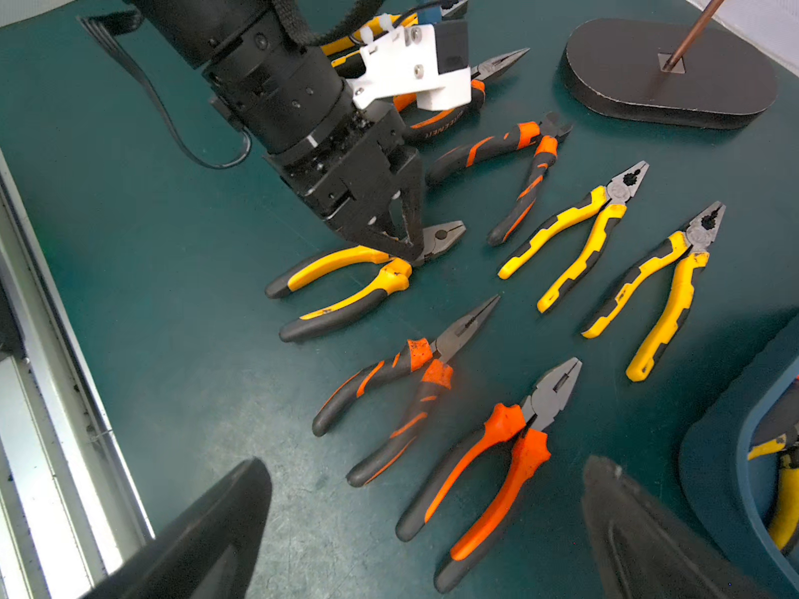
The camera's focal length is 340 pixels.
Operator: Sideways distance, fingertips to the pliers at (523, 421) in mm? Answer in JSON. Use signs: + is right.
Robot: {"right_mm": 73}
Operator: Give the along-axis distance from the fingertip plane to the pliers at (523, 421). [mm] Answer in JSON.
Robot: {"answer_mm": 111}
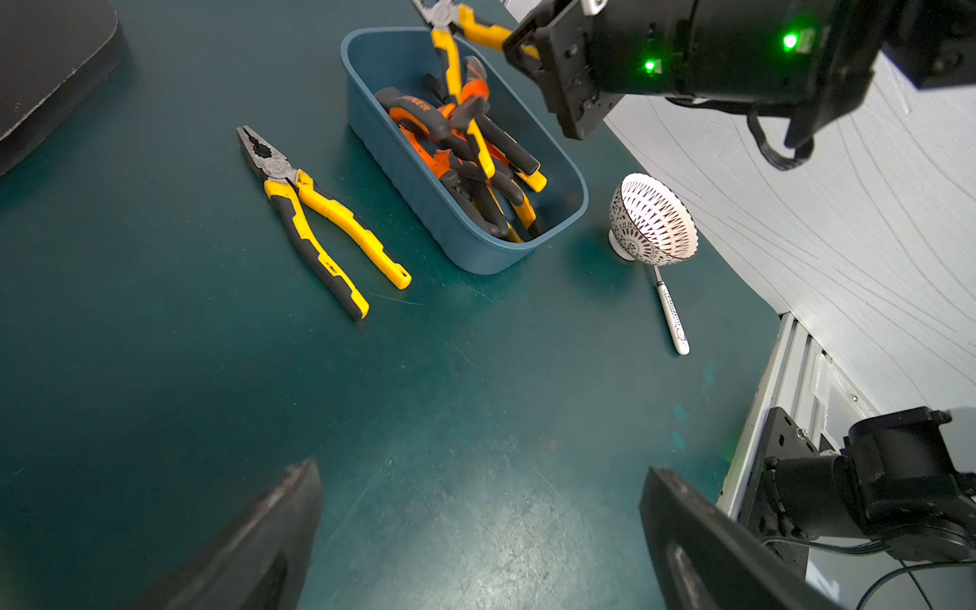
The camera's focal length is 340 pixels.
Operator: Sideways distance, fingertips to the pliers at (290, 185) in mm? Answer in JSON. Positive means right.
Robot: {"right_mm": -148}
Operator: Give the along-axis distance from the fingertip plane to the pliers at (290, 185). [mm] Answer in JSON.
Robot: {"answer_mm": 209}
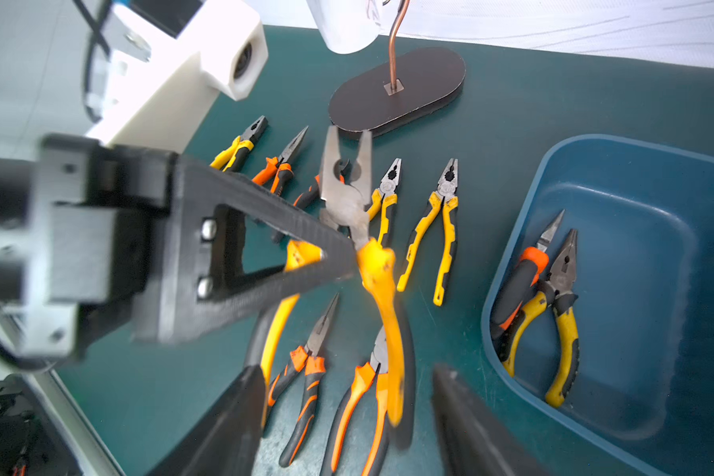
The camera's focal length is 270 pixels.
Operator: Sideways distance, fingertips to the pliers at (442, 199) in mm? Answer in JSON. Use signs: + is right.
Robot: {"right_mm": 126}
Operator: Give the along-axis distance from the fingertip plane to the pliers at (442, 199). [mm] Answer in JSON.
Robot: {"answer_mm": 255}
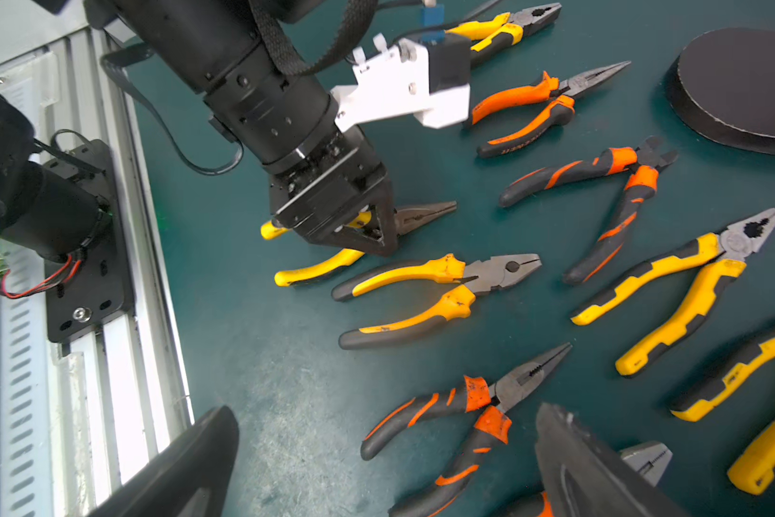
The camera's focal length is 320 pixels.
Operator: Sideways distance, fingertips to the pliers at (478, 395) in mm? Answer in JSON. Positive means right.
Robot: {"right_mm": 71}
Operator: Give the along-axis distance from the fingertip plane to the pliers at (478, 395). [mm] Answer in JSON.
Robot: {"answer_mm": 98}
